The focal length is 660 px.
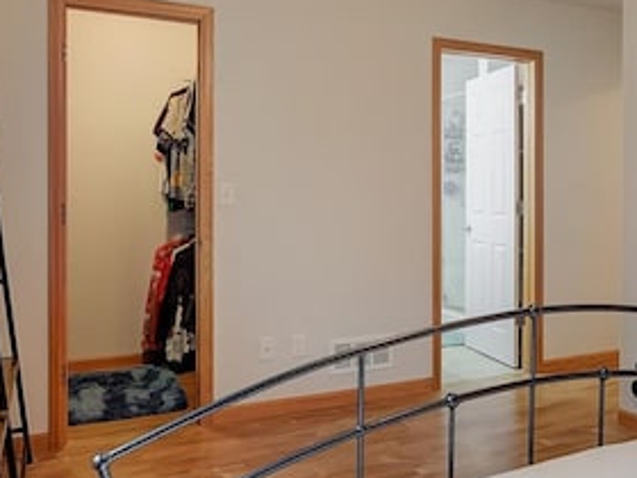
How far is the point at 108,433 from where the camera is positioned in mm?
3471

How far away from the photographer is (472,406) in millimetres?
3666

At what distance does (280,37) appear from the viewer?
3.56m

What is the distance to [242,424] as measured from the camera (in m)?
3.51

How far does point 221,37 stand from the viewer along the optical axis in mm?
3453

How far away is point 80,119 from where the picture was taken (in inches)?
183

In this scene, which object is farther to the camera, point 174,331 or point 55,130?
point 174,331

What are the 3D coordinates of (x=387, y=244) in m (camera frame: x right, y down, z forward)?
(0.42, 0.03, 3.86)

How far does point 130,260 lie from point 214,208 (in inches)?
63.2

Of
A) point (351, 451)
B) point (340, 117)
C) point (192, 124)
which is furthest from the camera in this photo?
point (192, 124)

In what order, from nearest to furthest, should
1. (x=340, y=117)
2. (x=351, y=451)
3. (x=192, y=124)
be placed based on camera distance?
(x=351, y=451)
(x=340, y=117)
(x=192, y=124)

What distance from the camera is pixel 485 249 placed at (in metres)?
4.79

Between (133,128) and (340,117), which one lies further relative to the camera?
(133,128)

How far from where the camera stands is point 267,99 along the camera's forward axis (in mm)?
3556

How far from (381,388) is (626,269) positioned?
1529 mm

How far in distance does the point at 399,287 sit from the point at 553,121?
157 cm

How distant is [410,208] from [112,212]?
217 cm

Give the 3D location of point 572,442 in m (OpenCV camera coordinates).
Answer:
(1.22, 0.97, 3.09)

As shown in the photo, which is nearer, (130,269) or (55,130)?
(55,130)

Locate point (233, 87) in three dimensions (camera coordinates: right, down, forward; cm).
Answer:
(-43, -79, 349)

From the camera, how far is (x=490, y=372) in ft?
14.6

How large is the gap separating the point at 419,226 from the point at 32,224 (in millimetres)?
2045

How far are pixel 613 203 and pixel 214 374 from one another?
2904 millimetres
